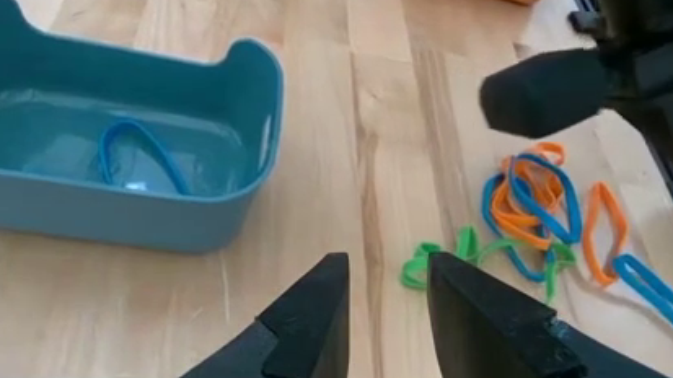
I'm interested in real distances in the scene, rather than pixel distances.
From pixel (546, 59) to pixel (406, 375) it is 15.5 centimetres.
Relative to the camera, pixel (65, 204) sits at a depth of 20.6 centimetres.
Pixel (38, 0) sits 32.8 centimetres from the camera.
